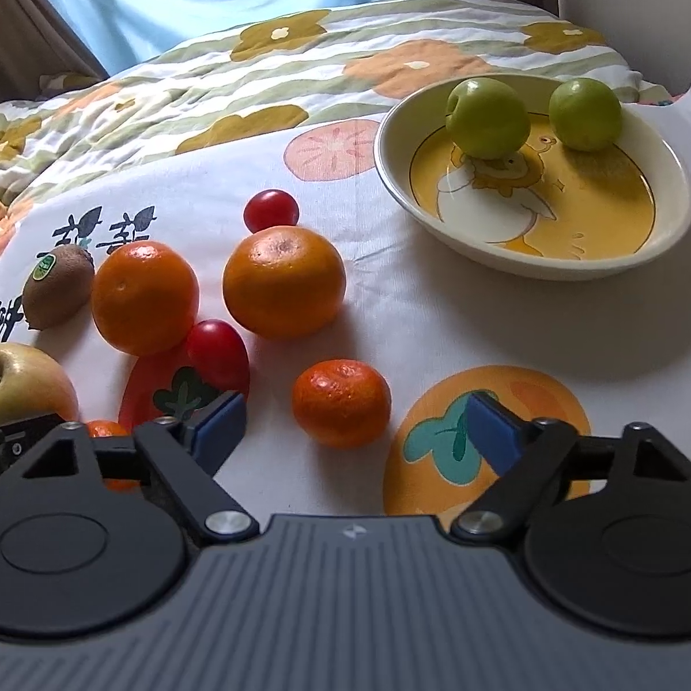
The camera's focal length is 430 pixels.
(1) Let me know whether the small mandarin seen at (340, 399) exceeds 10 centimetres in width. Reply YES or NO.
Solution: NO
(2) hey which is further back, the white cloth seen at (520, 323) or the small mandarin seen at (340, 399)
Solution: the white cloth
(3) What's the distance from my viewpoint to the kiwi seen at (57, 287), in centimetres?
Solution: 23 centimetres
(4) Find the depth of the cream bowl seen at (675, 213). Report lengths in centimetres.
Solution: 19 centimetres
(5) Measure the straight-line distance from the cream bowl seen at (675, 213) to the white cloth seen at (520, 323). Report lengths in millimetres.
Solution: 119 millimetres
